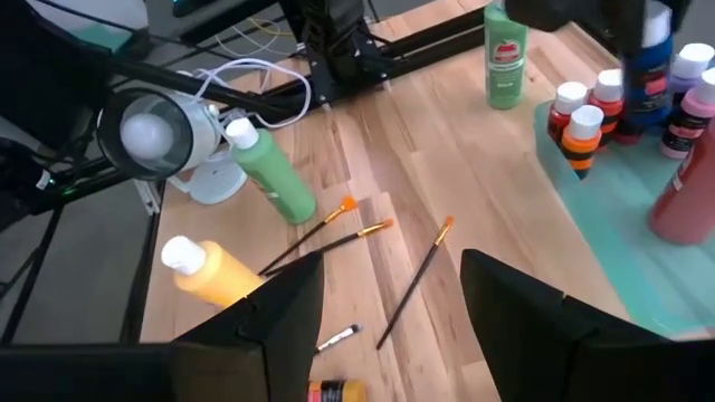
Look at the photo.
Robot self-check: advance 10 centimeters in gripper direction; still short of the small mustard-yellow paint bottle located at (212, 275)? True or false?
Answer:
true
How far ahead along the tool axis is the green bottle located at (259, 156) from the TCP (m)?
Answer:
About 0.285 meters.
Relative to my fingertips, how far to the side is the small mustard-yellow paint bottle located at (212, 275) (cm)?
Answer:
My estimate is 14.6 centimeters left.
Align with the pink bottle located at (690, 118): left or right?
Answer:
Hmm, right.
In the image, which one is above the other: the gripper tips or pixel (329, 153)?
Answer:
In the image, pixel (329, 153) is above the gripper tips.
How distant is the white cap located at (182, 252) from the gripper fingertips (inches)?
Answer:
10.1 inches from the fingertips.
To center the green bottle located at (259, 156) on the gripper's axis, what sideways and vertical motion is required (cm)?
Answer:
Move 12.5 centimeters left and 3.7 centimeters down.
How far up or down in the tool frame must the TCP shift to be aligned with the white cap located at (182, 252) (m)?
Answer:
Shift 0.092 meters down.
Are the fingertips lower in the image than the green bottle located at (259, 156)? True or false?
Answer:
True.
